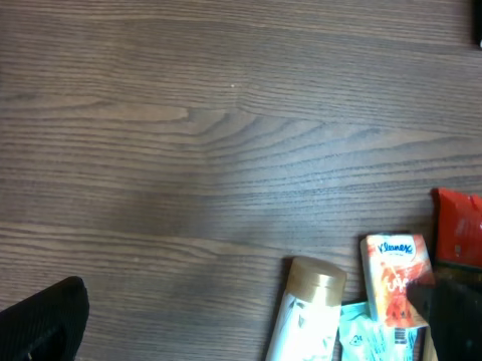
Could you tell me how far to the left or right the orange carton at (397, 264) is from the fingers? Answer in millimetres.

123 mm to the right.

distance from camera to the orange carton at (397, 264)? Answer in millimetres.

279 mm.

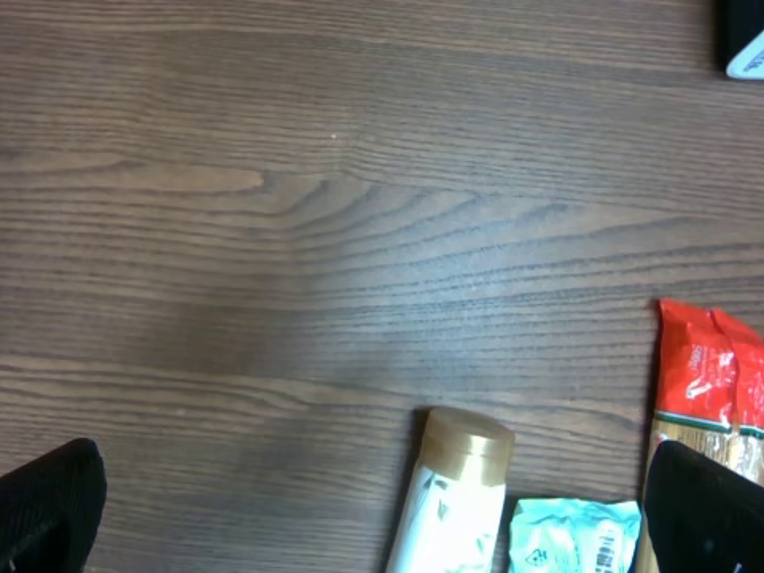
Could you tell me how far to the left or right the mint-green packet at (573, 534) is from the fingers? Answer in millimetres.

114 mm to the right.

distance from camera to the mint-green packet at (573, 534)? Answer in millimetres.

283 mm.

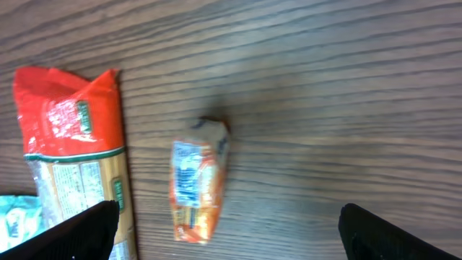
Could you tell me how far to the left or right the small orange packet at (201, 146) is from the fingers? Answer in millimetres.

17 mm to the left.

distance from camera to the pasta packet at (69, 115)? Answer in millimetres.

169 mm.

